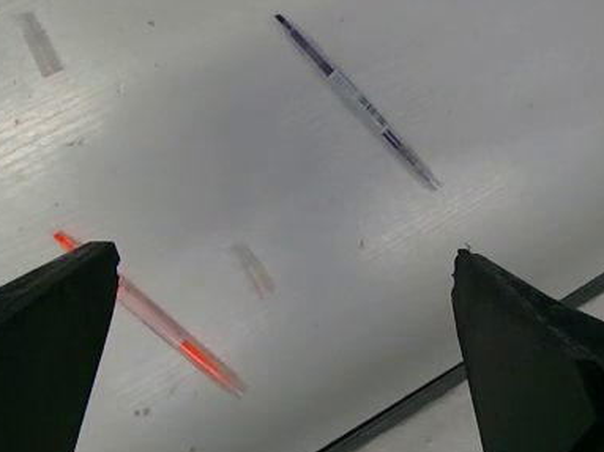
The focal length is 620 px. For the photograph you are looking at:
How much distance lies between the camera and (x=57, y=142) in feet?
1.080

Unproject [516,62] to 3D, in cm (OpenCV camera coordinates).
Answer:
(13.9, -10.6, 39.4)

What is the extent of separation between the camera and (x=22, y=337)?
0.103m

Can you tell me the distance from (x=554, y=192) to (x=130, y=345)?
291mm

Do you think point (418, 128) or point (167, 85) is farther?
point (418, 128)

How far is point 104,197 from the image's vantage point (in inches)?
13.42

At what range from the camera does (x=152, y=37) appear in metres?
0.332

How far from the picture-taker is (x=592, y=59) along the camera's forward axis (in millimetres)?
409

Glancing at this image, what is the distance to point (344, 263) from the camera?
0.387 metres

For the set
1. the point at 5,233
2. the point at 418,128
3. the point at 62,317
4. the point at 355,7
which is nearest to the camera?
the point at 62,317

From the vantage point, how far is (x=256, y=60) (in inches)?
13.75

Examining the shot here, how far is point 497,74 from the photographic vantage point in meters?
0.392

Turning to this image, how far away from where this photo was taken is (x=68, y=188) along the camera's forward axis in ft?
1.099

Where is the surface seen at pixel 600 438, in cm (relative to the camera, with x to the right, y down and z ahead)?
(3.6, 2.6, 7.5)

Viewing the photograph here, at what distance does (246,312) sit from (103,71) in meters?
0.160

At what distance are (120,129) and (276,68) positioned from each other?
3.71 inches

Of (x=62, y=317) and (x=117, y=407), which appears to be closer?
(x=62, y=317)

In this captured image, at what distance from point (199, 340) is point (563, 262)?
25.4cm

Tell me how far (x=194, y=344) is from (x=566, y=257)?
260mm

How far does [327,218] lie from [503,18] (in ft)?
0.561

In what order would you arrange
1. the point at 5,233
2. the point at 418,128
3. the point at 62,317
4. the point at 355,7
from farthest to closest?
the point at 418,128 > the point at 355,7 > the point at 5,233 > the point at 62,317

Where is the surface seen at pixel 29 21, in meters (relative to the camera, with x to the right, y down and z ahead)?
(-0.141, -0.106, 0.314)

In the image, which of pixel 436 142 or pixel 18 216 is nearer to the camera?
pixel 18 216
